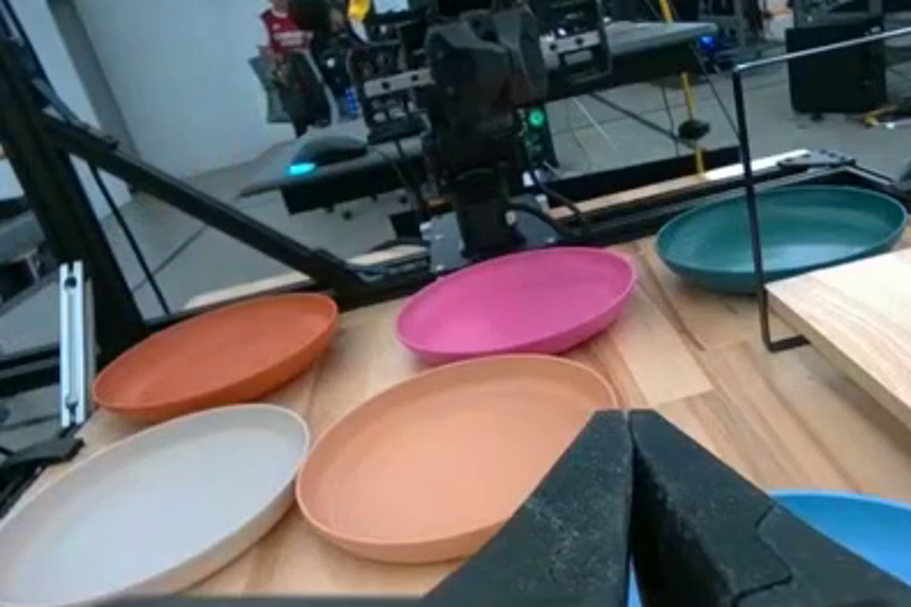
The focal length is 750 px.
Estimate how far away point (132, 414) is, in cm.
52.2
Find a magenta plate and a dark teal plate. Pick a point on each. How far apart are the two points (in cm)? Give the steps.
Magenta plate: at (533, 301), depth ≈ 61.8 cm
Dark teal plate: at (831, 225), depth ≈ 62.0 cm
Gap in the image plane ≈ 25.6 cm
Depth gap = 62.0 − 61.8 = 0.2 cm
Straight-line distance = √(gap in the image plane² + depth gap²) = √(25.6² + 0.2²) = 25.6 cm
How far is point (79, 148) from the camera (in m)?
0.635
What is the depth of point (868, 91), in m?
3.643
